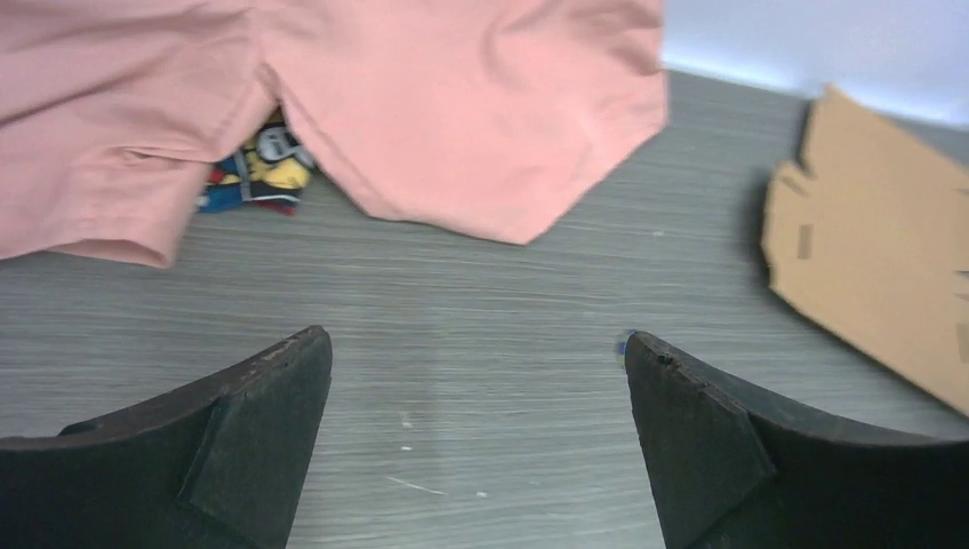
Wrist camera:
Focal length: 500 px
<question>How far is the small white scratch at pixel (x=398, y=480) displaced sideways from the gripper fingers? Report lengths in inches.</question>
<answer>left: 2.0 inches</answer>
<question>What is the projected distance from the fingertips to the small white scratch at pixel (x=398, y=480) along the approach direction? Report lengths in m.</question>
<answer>about 0.016 meters</answer>
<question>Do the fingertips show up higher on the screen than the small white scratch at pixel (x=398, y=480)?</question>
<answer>yes</answer>
